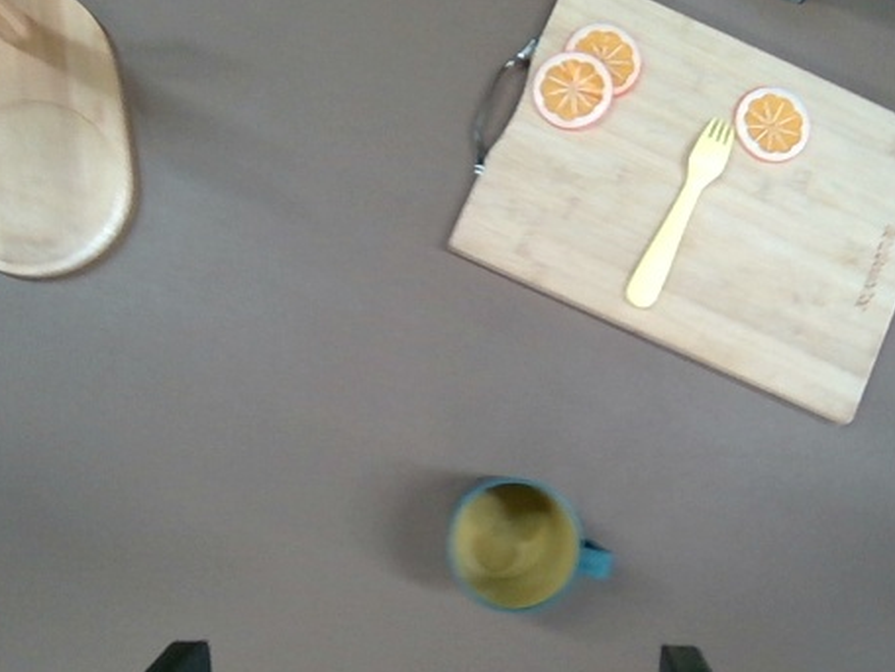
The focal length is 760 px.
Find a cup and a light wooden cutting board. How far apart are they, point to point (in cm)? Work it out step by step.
Cup: pixel (519, 549), depth ≈ 55.3 cm
Light wooden cutting board: pixel (788, 276), depth ≈ 56.9 cm
Difference across the image ≈ 28.5 cm
Depth difference = 56.9 − 55.3 = 1.6 cm
Straight-line distance = √(difference across the image² + depth difference²) = √(28.5² + 1.6²) = 28.5 cm
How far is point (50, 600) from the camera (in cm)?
53.9
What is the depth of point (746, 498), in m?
0.57
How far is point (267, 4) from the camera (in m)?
0.57
